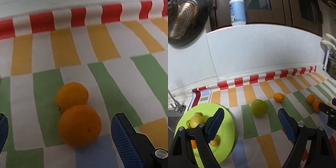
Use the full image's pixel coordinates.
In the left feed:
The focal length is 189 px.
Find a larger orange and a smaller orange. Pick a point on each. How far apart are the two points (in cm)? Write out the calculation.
Larger orange: pixel (79, 125), depth ~ 16.0 cm
Smaller orange: pixel (71, 96), depth ~ 19.6 cm
Gap across the image ~ 2.1 cm
Depth gap = 19.6 - 16.0 = 3.6 cm
Distance = sqrt(gap across the image**2 + depth gap**2) = sqrt(2.1**2 + 3.6**2) = 4.2 cm
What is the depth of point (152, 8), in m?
0.354
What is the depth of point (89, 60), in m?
0.277
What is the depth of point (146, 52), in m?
0.280
